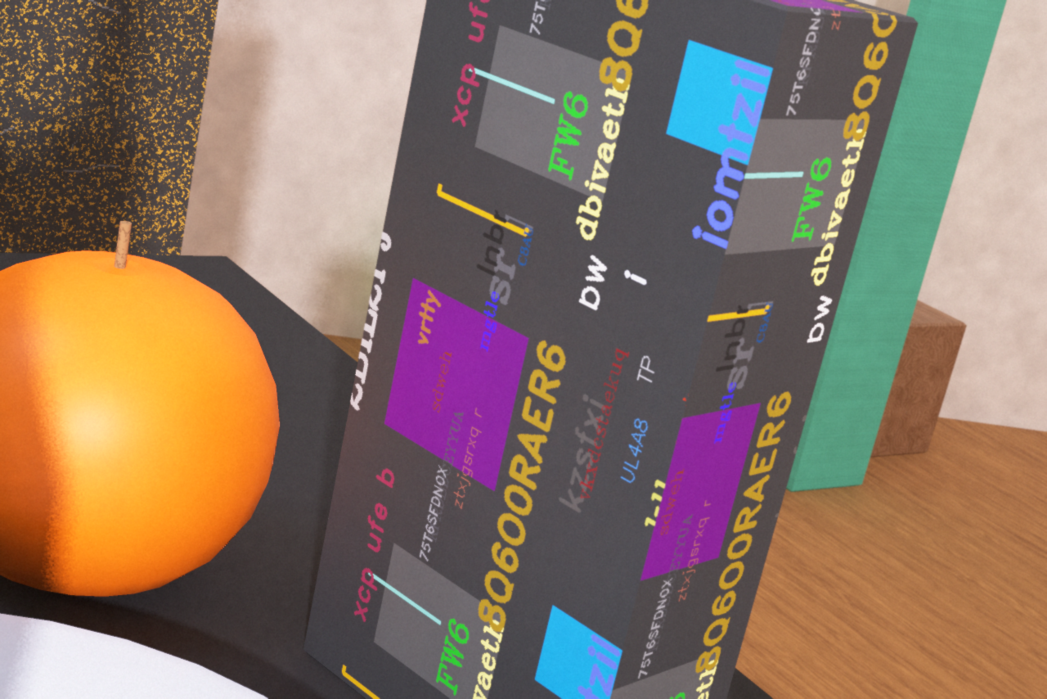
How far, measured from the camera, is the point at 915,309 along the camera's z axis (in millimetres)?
2803

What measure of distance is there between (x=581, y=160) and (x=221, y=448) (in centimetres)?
10.6

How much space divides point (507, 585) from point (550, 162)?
3.28 inches

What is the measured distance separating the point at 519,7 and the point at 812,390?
92 millimetres

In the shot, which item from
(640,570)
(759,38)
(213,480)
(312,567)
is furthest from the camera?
(312,567)

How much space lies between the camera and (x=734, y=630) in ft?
1.110

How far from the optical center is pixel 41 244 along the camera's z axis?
2.182 ft

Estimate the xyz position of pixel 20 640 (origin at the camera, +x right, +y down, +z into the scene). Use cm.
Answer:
(-9.7, 5.6, 32.3)

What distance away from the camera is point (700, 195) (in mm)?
289

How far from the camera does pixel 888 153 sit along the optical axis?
2.393m

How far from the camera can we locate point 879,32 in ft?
0.967

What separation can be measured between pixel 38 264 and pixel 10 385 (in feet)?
0.115

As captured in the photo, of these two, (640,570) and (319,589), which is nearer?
(640,570)

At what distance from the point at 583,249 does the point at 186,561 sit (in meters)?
0.121

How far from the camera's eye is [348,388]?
1.760ft

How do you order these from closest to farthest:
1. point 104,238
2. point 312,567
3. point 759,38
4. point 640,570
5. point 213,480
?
point 759,38
point 640,570
point 213,480
point 312,567
point 104,238

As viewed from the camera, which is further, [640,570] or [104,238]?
[104,238]

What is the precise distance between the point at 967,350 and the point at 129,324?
2.822 meters

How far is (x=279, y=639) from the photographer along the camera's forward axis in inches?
15.00

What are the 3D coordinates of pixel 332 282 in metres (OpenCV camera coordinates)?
(-0.314, -0.110, 2.768)

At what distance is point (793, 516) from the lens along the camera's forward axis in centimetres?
247.6

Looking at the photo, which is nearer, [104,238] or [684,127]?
[684,127]

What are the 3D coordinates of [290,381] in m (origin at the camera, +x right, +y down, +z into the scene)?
(-0.074, 0.010, 0.532)
